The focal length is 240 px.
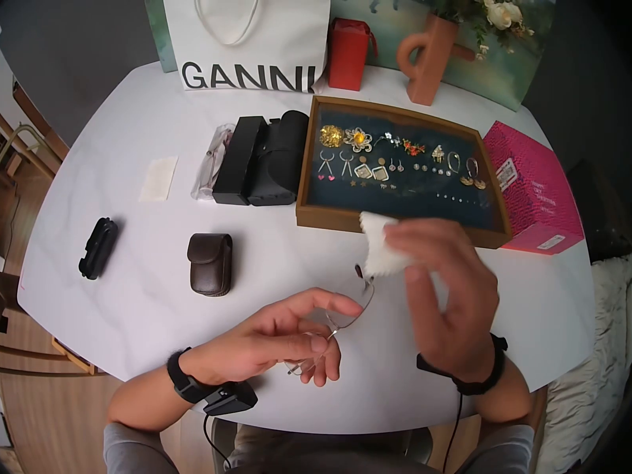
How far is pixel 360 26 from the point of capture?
1.252 feet

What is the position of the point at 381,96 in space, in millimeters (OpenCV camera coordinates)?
(159, -324, 482)

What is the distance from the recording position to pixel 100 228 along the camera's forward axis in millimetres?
304

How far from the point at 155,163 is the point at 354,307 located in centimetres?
42.7

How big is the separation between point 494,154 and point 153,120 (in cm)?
74.1

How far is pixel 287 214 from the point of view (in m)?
0.353

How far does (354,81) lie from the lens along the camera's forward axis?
0.464 meters

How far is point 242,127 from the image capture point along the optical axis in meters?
0.375

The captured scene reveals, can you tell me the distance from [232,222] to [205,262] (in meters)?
0.085

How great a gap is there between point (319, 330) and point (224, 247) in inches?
6.11

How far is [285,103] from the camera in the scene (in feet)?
1.464

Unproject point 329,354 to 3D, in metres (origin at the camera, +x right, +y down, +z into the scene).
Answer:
(0.013, 0.101, 0.192)

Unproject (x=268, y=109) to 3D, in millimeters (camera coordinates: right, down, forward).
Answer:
(-91, -255, 433)

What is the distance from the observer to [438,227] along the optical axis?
15.6 cm

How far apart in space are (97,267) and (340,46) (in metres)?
0.631

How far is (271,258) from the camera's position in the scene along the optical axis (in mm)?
325

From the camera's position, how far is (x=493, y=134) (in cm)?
34.7
